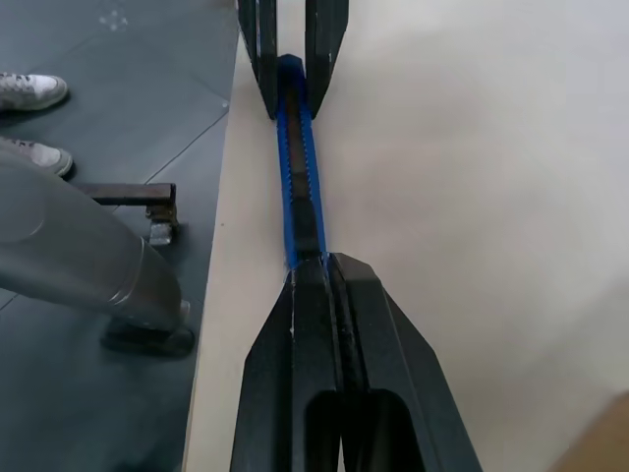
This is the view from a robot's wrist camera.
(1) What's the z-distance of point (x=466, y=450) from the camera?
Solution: 5.3cm.
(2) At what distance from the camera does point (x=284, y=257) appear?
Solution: 13.2cm.
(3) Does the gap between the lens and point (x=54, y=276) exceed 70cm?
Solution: No.
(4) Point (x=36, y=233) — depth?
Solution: 28.7cm.
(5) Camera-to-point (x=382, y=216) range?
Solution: 14.5cm.
